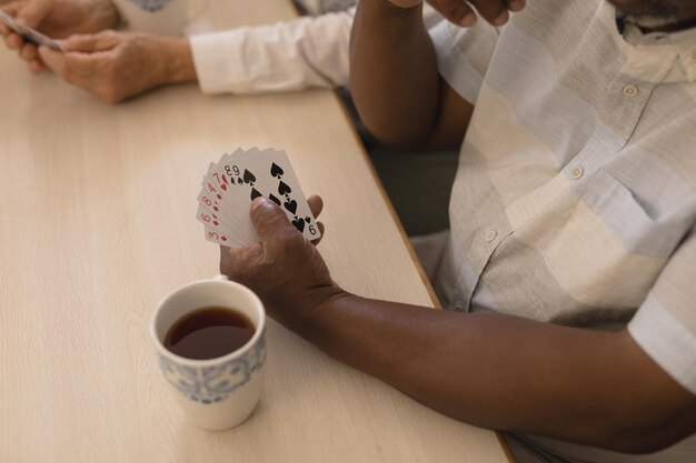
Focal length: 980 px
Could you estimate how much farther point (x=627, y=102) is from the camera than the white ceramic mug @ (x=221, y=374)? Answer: 10.5 centimeters
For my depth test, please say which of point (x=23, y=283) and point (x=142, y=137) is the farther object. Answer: point (x=142, y=137)
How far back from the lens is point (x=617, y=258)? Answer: 77.3 centimeters
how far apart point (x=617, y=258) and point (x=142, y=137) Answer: 47.8 centimeters
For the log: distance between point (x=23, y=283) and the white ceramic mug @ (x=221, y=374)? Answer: 24.0 centimeters
